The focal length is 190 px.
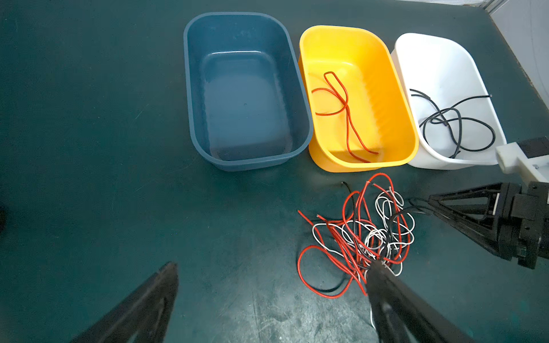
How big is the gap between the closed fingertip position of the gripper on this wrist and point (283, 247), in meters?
0.188

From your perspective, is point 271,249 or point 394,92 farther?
point 394,92

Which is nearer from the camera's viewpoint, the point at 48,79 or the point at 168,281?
the point at 168,281

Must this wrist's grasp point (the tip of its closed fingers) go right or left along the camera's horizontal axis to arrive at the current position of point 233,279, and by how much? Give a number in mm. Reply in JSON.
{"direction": "left", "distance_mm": 51}

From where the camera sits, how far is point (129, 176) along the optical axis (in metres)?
0.274

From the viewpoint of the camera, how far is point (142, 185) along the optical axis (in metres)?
0.273

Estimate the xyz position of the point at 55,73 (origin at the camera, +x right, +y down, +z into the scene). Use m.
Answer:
(-0.346, -0.140, 0.306)

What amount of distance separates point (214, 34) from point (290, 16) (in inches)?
7.68

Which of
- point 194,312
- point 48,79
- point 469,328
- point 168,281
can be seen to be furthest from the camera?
point 48,79

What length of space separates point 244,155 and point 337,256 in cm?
19.8

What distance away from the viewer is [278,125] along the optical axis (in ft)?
1.083

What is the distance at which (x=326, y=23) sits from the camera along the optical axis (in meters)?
0.432

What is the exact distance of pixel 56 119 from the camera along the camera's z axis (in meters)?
0.284

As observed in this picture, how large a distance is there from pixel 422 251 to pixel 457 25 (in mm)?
569

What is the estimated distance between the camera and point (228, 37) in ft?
1.113

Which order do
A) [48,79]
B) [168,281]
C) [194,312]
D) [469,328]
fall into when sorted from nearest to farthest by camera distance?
[168,281] < [194,312] < [469,328] < [48,79]

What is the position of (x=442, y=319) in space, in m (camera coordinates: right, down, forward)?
(0.055, 0.046, 0.062)

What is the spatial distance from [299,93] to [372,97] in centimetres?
17.1

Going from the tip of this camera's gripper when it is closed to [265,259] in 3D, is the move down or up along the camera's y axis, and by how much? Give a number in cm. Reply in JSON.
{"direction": "down", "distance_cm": 7.1}

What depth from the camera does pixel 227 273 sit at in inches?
10.02

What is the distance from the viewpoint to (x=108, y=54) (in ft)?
1.083

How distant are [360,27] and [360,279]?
48.8 cm

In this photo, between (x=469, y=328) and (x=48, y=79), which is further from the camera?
(x=48, y=79)

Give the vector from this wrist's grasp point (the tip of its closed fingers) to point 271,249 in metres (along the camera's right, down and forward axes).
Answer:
(-0.001, 0.060, 0.176)

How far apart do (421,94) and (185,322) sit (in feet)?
1.811

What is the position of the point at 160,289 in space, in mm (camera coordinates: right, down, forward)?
(-47, 49, 82)

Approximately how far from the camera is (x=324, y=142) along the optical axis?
333mm
